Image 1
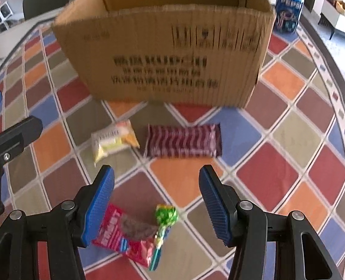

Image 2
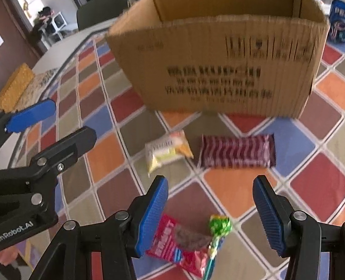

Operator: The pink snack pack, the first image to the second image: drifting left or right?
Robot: right
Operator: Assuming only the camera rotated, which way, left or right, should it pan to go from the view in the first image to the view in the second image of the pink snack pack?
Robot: left
